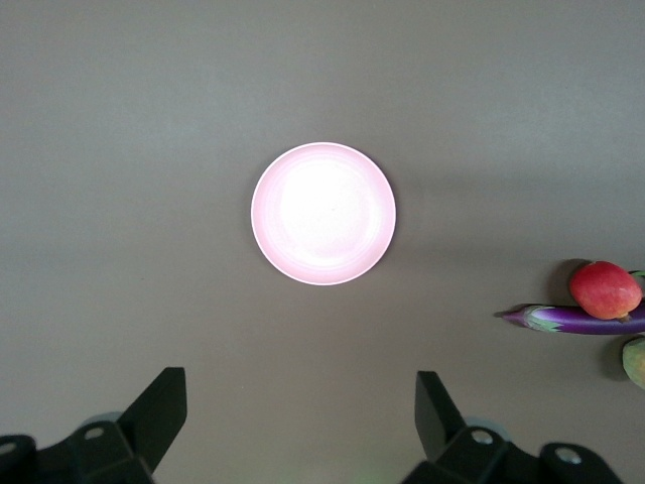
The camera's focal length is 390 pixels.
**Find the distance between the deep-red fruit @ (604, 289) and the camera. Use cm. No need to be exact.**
51 cm

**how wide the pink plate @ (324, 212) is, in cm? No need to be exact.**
21 cm

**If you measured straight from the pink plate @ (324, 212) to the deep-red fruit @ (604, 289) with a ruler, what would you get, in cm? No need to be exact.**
39 cm

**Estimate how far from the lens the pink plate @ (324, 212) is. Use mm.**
559 mm

